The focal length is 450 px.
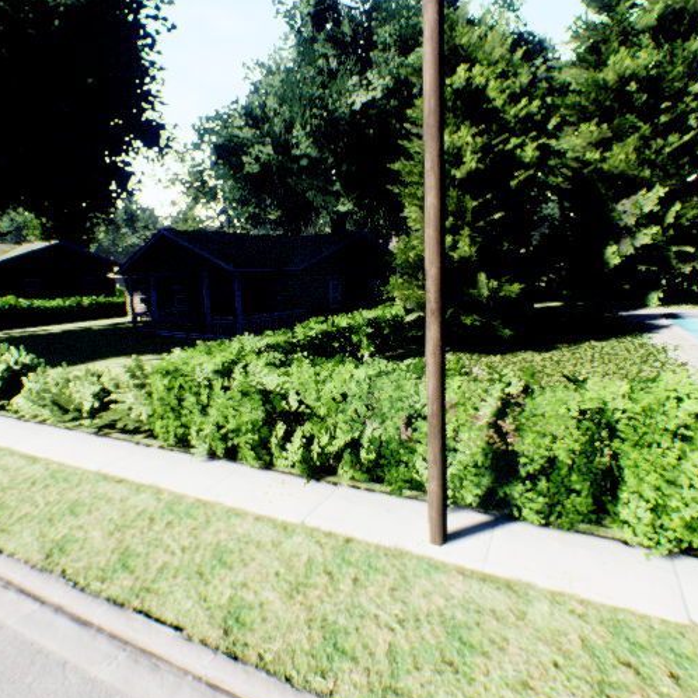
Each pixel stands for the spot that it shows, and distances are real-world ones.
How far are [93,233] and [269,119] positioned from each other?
2807 centimetres

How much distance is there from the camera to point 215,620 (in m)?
4.20

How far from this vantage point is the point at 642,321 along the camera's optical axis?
23.5 meters

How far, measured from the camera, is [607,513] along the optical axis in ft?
19.5

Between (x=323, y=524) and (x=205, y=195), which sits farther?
(x=205, y=195)

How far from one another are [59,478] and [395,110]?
3274 cm

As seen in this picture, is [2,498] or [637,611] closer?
[637,611]

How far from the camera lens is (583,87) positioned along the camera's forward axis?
3160 centimetres

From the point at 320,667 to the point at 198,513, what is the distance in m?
3.00

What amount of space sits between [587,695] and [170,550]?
4.28 metres

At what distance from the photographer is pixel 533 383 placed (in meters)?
6.11

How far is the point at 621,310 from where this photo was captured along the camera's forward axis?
30.3 metres

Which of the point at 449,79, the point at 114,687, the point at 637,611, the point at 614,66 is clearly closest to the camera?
the point at 114,687

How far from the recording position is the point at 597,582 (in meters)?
4.55

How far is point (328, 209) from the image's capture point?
3514 centimetres

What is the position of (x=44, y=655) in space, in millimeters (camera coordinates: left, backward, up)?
(2689, -4018, -2691)

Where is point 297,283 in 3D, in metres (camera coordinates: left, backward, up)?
(2.98, -25.88, 3.82)

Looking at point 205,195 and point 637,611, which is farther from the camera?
point 205,195

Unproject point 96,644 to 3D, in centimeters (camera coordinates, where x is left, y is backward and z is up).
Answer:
(229, -412, -266)

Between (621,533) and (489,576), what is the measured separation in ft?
6.13

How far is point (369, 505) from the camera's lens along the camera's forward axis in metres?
6.15

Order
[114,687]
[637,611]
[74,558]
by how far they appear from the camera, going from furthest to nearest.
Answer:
[74,558] → [637,611] → [114,687]

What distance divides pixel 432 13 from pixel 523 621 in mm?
5728
